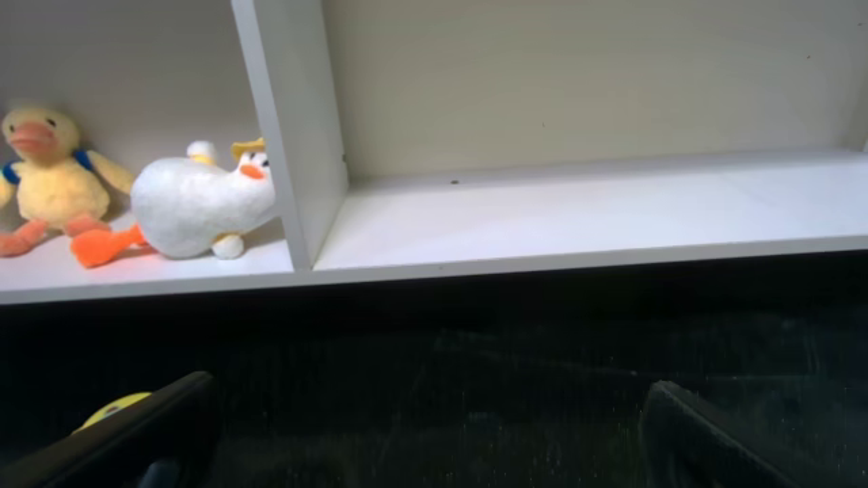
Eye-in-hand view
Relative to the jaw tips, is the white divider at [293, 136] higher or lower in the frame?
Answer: Higher.
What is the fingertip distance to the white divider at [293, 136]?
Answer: 24.2 cm.
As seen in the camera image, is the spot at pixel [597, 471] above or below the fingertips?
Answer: Below.
